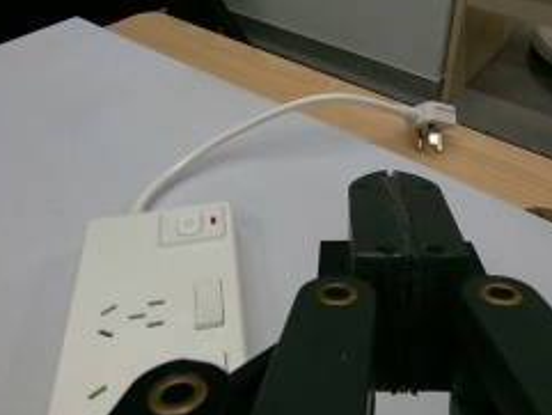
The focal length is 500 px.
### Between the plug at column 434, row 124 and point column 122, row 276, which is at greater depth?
The plug at column 434, row 124.

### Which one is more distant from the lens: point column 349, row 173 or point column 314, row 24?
Point column 314, row 24.

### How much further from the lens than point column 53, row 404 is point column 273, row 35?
156.5 cm.

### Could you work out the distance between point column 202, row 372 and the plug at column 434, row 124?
37.5 cm.

